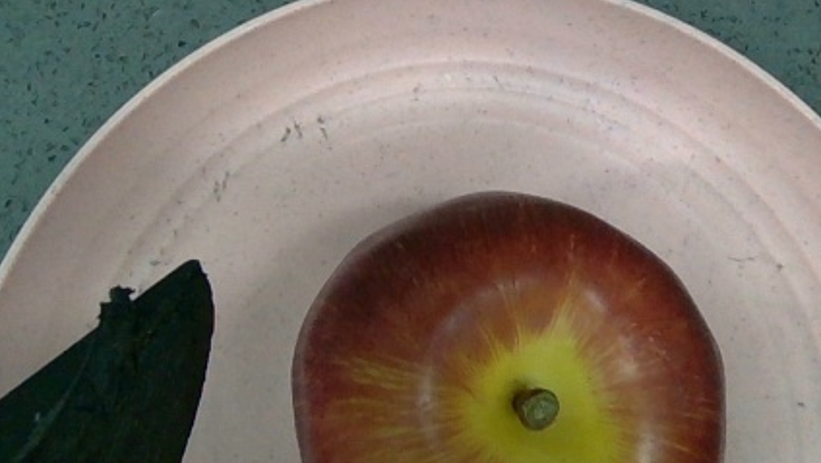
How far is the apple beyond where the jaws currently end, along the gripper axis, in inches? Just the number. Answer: 0.3
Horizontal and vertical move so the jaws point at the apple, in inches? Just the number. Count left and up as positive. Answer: 0.1, -0.9
